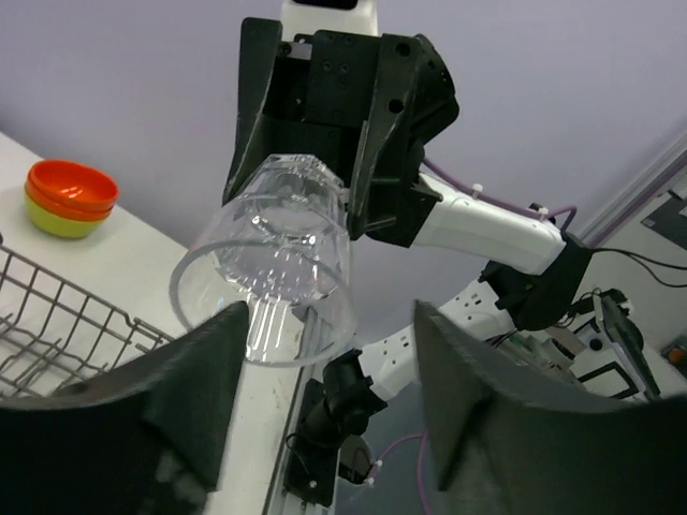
- Tell me which of the point at (568,393) and the point at (540,308) is more distant from the lens.
- The point at (540,308)
- Check whether the distance from the camera to the point at (216,401) exceeds 30 centimetres.
- No
- the camera and the point at (209,464) less than 7 centimetres apart?
- No
- Of the point at (156,116) and the point at (24,287), which lies nearer to the camera?
- The point at (24,287)
- The point at (540,308) to the point at (209,464), how far? Use centimeters.
- 44.1 centimetres
- What is the depth value of the point at (99,157)? Use centimeters.
- 76.8 centimetres
